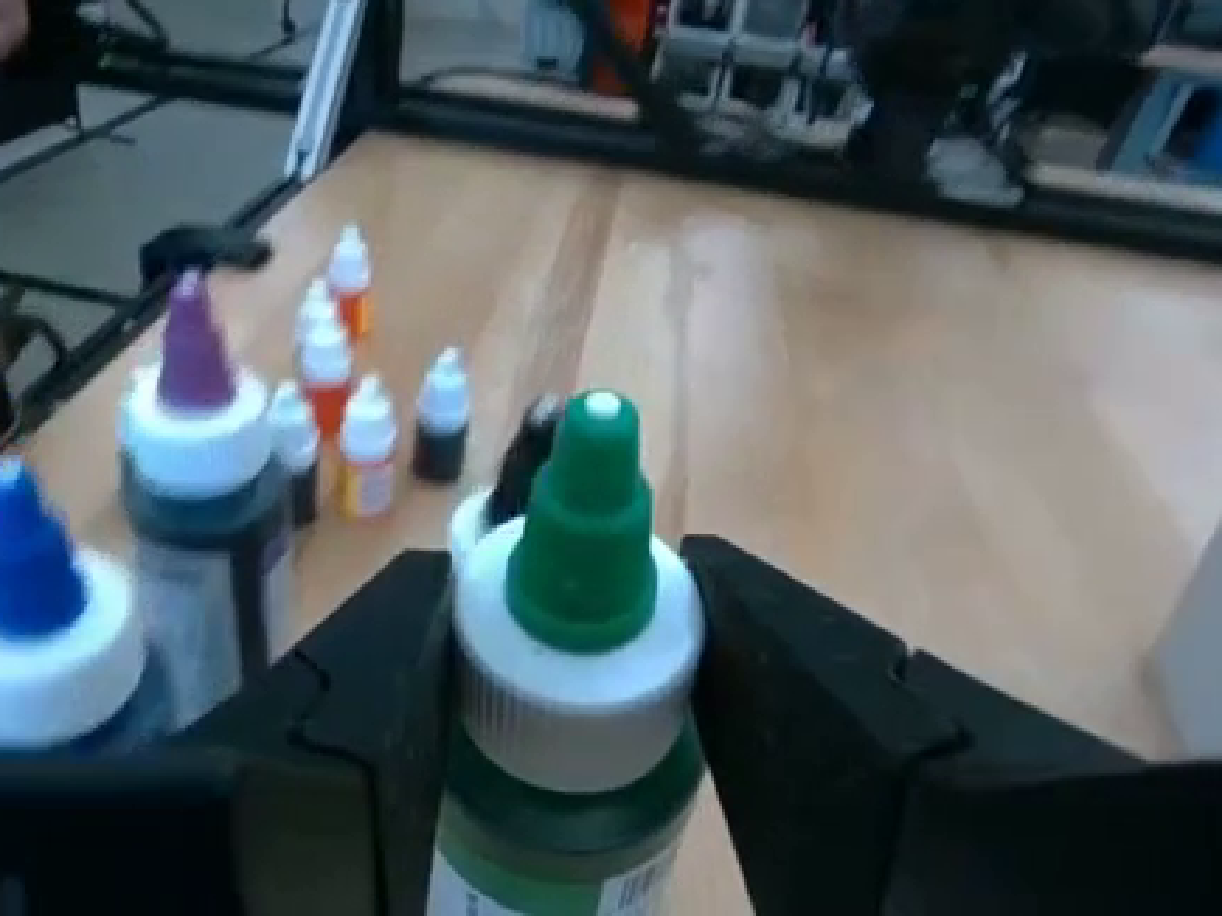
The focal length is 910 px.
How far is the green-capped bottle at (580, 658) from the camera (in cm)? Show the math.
True size ≈ 2.3 cm
Edge pixels: (461, 648), (694, 668)
Size in the image = sqrt((694 - 461)^2 + (668 - 648)^2) = 234 px
Distance = focal length * true size / size in the image = 910 * 2.3 / 234 = 8.9 cm
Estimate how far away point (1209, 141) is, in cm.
336.9
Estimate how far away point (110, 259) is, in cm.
227.4
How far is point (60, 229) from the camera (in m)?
2.385
